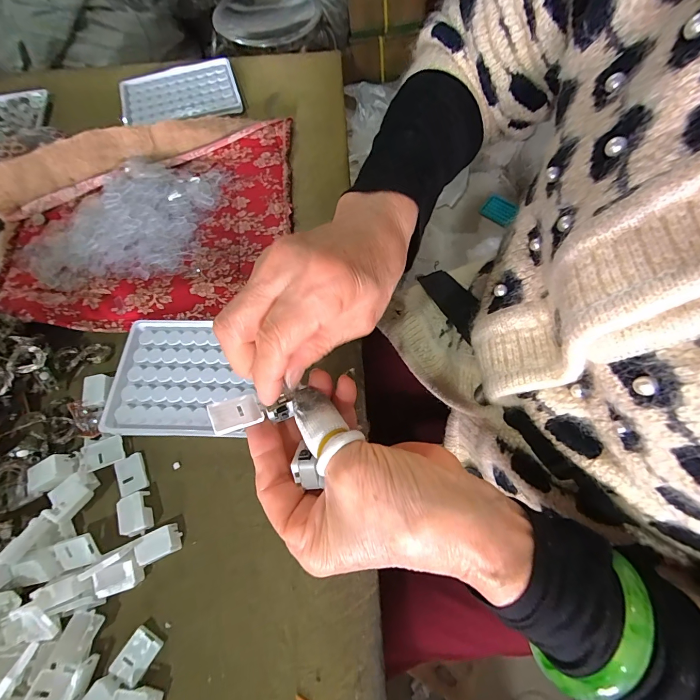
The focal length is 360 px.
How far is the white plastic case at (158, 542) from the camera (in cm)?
24.1
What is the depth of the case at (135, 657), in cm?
22.1
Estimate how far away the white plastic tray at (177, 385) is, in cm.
28.2
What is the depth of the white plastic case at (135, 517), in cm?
24.9
